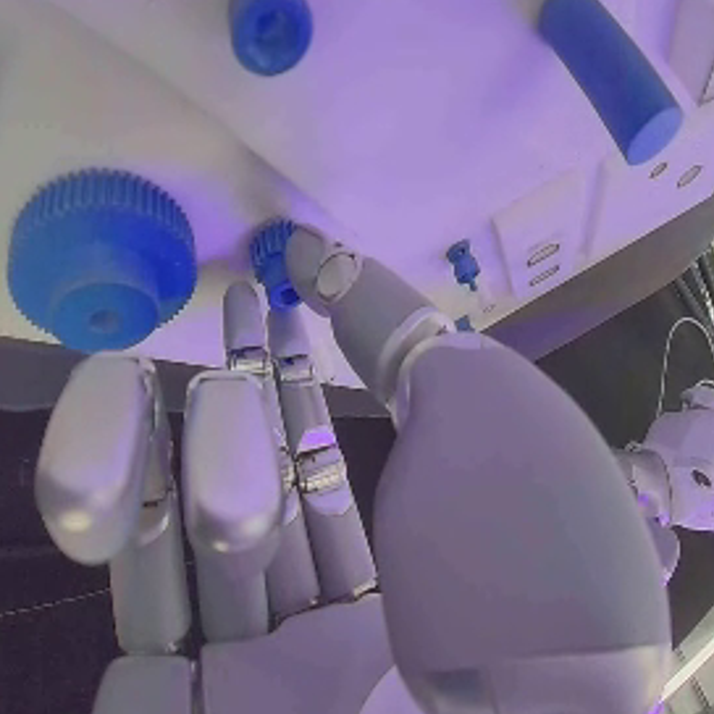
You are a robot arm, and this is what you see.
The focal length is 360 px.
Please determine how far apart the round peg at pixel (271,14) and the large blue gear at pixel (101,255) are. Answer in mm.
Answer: Approximately 70 mm
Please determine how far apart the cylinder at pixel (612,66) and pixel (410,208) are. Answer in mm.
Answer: Approximately 89 mm
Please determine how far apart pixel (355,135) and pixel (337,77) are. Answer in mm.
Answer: Approximately 18 mm
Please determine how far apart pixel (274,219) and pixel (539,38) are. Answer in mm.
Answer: Approximately 96 mm
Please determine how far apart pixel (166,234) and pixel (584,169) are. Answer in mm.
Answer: Approximately 182 mm
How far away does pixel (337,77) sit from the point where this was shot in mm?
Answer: Approximately 73 mm
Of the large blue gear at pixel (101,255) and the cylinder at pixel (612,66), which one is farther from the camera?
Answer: The large blue gear
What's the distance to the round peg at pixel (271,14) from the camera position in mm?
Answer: Approximately 44 mm
